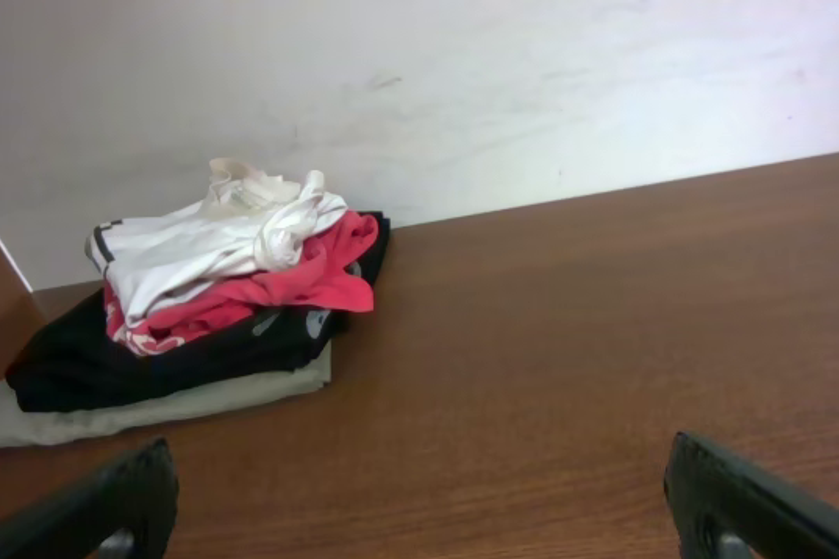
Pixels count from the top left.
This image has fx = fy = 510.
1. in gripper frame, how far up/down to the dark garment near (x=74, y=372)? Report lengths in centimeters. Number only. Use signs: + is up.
-15.9
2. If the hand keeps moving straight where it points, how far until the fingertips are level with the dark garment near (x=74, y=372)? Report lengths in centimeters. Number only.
24.4
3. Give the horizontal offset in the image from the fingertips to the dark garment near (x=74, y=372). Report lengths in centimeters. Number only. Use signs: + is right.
-26.9
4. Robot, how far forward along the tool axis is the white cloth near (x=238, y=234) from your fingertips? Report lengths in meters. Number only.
0.295
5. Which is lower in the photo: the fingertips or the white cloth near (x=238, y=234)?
the fingertips
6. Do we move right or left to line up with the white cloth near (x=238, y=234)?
left
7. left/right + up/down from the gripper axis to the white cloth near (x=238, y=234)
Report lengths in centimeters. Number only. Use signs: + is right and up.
(-14.4, -6.7)
